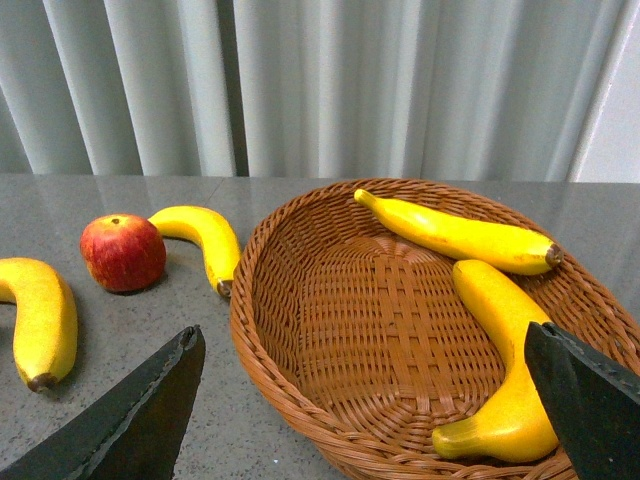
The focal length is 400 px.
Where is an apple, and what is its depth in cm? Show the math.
Position in the image: (123, 250)
Endpoints: (111, 214), (136, 289)
Apparent span = sqrt((136 - 111)^2 + (289 - 214)^2) = 79 px
Physical span ≈ 7.3 cm
Depth = focal length * physical span / apparent span = 400 * 7.3 / 79 = 37.0 cm
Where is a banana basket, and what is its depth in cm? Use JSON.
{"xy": [356, 337], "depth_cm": 30.7}
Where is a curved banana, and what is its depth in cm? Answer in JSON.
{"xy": [510, 429], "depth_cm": 20.1}
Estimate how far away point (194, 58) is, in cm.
57.9
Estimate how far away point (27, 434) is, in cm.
24.9
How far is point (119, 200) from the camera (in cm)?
56.0
